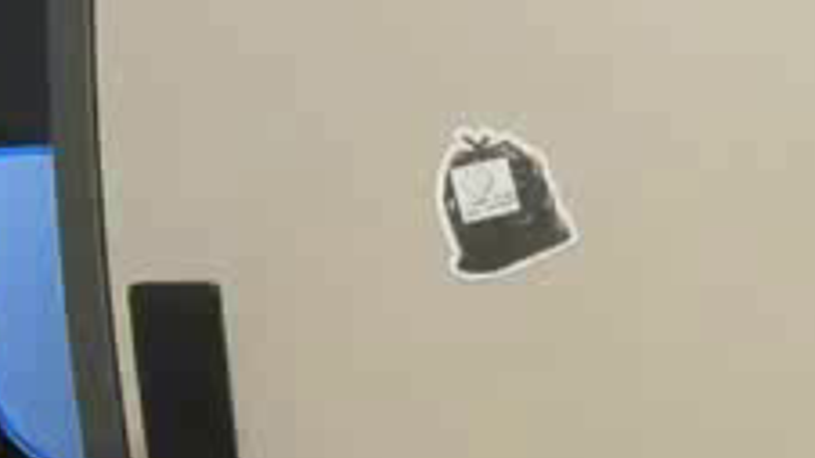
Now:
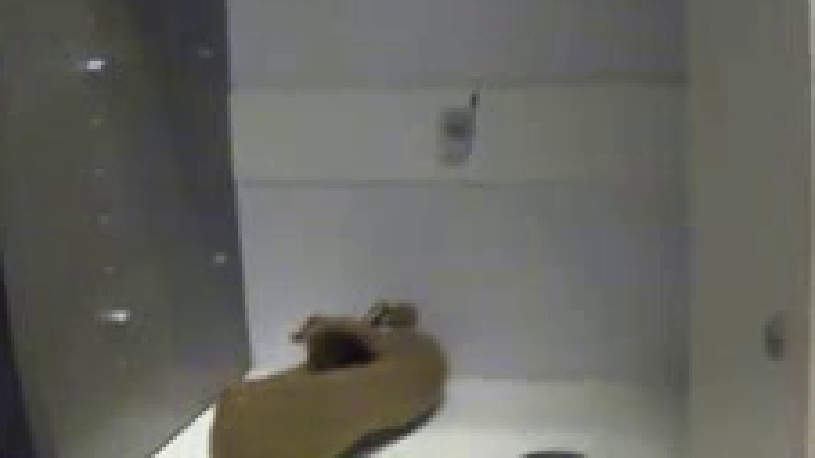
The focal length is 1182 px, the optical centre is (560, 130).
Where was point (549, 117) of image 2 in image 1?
hidden
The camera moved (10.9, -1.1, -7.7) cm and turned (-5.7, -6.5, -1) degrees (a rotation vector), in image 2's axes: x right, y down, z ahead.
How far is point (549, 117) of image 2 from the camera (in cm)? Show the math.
In image 1: hidden, so can't triangulate
Depth by eye ≈ 78.9 cm
